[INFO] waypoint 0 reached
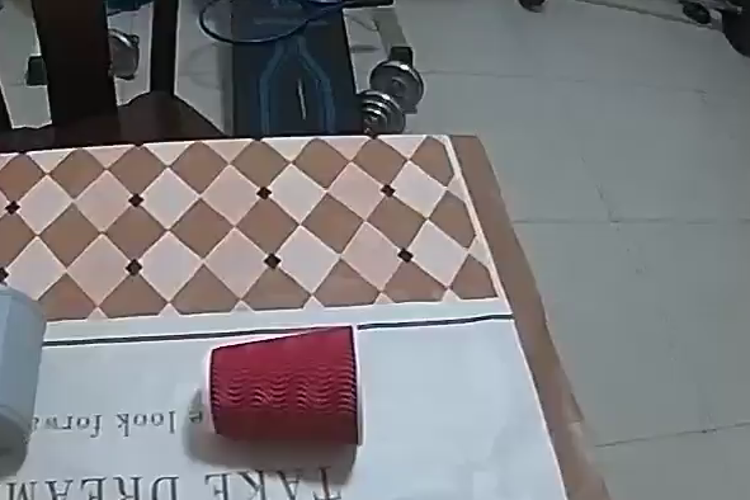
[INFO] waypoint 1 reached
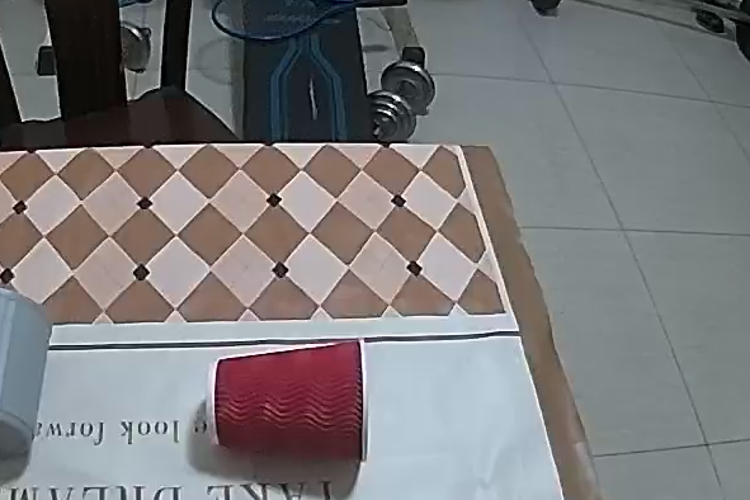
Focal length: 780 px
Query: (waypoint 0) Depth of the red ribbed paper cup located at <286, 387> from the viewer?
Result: Approximately 0.523 m.
